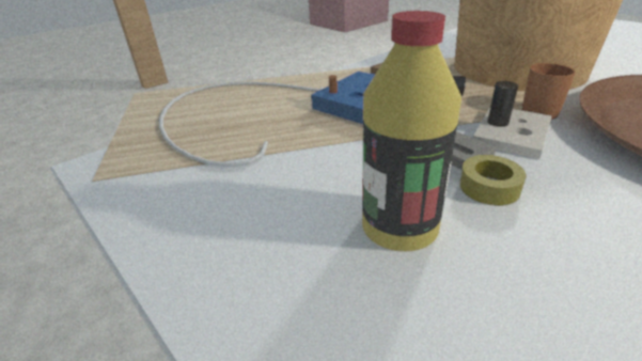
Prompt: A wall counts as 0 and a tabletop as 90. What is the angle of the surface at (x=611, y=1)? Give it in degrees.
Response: Approx. 3°.

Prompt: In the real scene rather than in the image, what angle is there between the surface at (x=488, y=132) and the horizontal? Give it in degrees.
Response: Approx. 1°.

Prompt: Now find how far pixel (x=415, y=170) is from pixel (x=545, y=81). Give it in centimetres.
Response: Approx. 28 cm.

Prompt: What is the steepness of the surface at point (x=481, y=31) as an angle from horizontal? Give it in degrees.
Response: Approx. 87°.

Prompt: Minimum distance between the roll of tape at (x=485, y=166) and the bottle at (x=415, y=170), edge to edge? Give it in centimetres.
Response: Approx. 4 cm.

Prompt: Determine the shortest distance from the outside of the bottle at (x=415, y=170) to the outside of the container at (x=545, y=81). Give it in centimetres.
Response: Approx. 22 cm.

